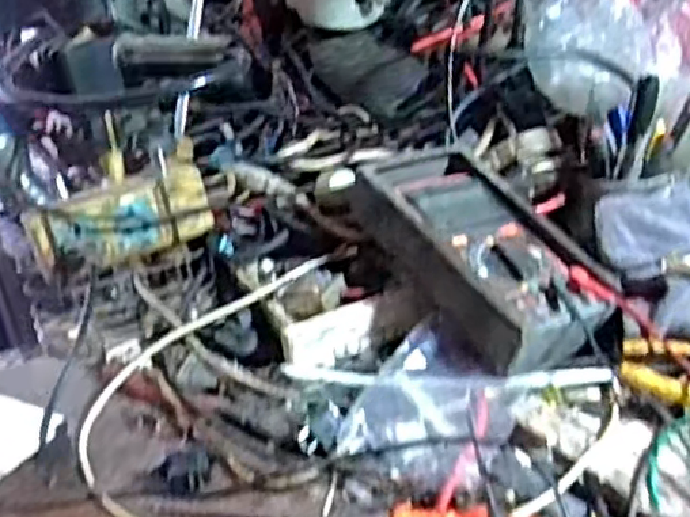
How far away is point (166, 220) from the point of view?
0.680 meters

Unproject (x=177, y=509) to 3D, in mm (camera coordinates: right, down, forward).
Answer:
(-107, 160, 539)

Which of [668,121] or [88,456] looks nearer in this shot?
[88,456]

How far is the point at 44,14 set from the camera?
0.635 meters

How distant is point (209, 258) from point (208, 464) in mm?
241

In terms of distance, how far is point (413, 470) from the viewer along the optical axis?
1.748 feet

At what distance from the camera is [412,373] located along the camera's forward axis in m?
0.606

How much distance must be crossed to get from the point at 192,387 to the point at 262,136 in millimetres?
321

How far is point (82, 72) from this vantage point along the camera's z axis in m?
0.652

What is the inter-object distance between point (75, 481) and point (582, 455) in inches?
13.10

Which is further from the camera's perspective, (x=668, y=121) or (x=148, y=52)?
(x=668, y=121)

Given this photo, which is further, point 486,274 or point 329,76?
point 329,76

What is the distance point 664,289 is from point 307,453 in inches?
10.58

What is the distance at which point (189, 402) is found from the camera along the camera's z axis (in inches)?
24.68

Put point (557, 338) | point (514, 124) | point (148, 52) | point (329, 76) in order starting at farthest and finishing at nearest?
1. point (329, 76)
2. point (514, 124)
3. point (148, 52)
4. point (557, 338)

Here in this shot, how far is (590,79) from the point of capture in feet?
2.504

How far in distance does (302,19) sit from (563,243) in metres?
0.527

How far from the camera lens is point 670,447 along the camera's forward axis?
1.699 ft

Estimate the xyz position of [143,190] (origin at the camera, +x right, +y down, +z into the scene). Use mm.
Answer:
(-155, -51, 667)

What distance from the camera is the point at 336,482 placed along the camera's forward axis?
54.9cm

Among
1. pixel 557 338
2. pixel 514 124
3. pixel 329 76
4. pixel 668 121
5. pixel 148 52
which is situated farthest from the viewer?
pixel 329 76

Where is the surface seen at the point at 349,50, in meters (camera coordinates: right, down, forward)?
(0.006, -0.239, 1.012)

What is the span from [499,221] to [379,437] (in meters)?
0.226
